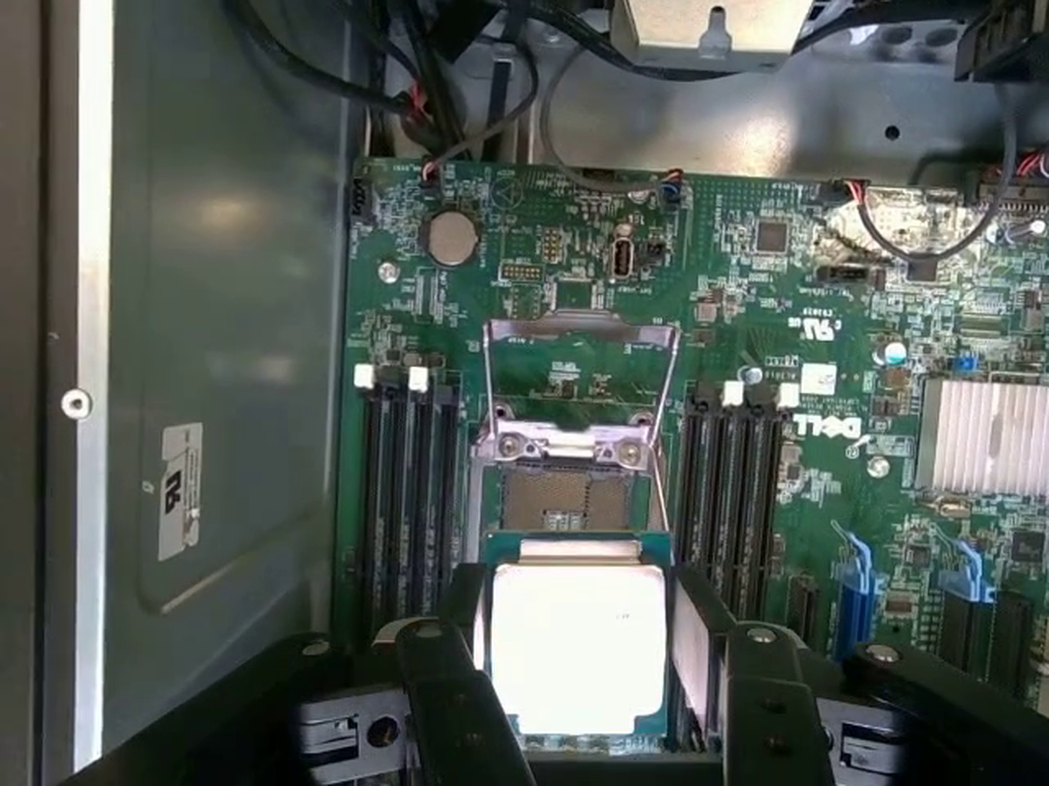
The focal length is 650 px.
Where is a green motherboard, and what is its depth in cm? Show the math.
Pixel: (784, 323)
Edge pixels: (343, 413), (922, 446)
Size in pixels = √((922 − 343)² + (446 − 413)²) = 580 px
True size ≈ 22.6 cm
Distance = focal length × true size ÷ size in pixels = 650 × 22.6 ÷ 580 = 25.3 cm
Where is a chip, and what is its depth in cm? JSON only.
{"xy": [774, 233], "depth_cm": 24.3}
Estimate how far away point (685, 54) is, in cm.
16.7
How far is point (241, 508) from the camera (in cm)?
18.0
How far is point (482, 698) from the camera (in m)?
0.09
